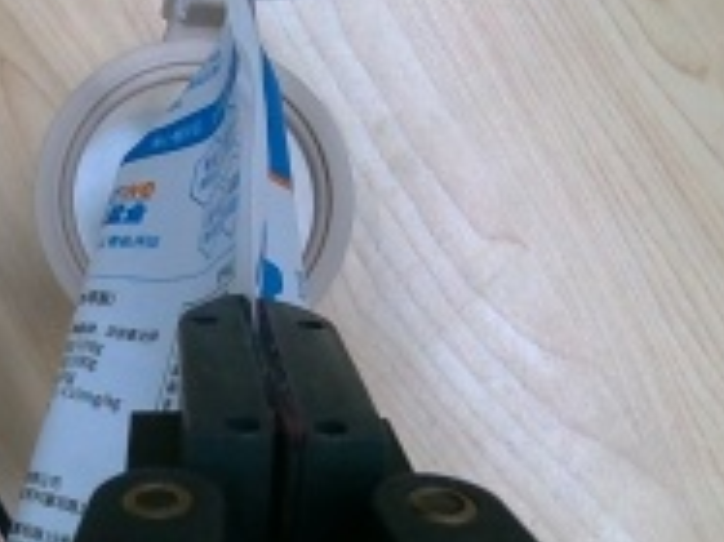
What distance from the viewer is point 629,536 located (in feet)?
1.116

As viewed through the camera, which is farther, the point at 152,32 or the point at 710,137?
the point at 710,137

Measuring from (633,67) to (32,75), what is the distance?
0.221m

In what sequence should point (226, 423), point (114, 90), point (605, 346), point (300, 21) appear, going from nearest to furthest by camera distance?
1. point (226, 423)
2. point (114, 90)
3. point (300, 21)
4. point (605, 346)

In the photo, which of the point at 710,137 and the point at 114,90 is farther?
the point at 710,137

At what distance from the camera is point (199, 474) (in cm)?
7.8

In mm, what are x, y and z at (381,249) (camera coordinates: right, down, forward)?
(5, -7, 316)

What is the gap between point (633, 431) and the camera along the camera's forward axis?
0.342 meters

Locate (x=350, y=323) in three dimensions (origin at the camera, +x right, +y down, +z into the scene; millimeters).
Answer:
(-6, 19, 311)

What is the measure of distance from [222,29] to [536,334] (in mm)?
182

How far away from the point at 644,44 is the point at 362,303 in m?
0.145

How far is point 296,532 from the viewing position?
81 millimetres

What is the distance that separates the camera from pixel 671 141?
0.351 meters

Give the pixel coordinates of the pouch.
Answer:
(214,168)

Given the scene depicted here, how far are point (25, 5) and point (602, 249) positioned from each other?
0.747 ft

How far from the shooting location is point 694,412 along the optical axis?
350 mm

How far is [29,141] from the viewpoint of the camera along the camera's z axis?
280 millimetres

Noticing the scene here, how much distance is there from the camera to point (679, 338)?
0.349 m
